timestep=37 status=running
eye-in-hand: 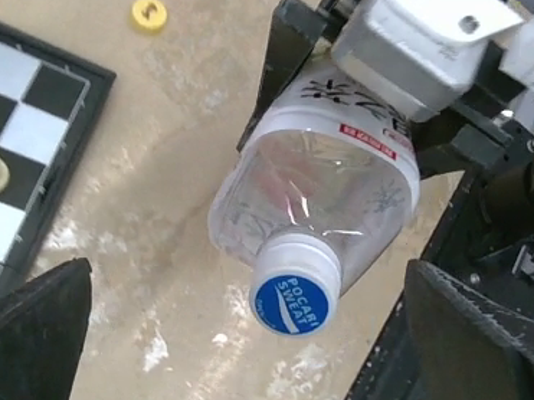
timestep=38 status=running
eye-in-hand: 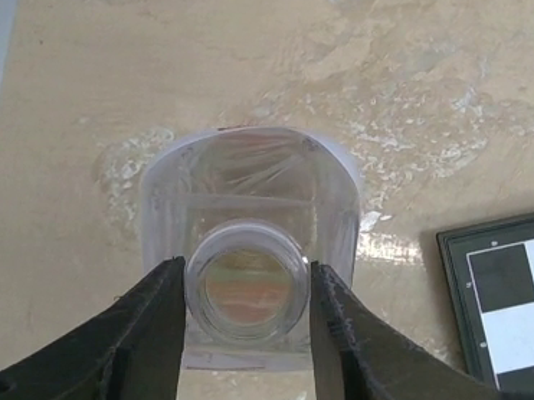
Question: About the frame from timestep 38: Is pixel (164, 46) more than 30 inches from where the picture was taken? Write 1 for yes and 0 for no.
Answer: 0

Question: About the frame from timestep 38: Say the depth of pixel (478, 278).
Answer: 13.1 inches

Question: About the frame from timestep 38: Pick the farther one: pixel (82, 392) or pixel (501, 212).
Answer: Pixel (501, 212)

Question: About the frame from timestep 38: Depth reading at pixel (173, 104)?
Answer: 14.2 inches

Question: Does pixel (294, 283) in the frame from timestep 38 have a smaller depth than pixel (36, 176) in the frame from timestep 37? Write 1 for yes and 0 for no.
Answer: 1

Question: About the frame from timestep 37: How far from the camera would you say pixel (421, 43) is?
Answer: 6.7 inches

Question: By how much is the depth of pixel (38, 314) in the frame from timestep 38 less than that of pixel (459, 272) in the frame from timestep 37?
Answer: 5.8 inches

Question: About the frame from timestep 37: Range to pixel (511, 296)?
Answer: 20.1 inches

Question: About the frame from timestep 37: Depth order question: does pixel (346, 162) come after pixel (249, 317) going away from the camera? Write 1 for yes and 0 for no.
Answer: 0

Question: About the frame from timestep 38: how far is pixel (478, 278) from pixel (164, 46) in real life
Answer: 9.6 inches

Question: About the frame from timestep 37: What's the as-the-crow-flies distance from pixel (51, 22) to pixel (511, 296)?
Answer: 18.1 inches

